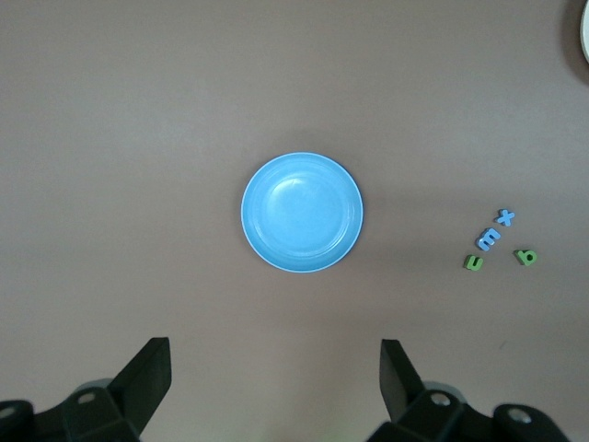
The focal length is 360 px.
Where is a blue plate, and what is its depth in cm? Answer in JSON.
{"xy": [303, 212], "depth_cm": 60.5}
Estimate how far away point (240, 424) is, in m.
0.69
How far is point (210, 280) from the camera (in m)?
0.63
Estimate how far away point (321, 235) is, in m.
0.61
